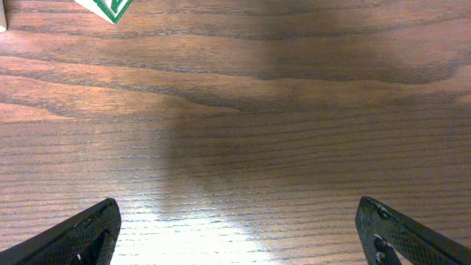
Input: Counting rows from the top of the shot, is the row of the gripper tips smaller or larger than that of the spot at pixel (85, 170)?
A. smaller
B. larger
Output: B
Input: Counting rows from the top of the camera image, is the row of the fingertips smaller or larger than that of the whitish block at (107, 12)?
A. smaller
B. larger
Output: B
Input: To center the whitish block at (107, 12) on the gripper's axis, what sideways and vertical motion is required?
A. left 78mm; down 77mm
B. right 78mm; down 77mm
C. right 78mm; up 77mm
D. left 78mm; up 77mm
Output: D
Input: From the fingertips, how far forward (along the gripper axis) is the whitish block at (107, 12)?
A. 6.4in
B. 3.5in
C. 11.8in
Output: B
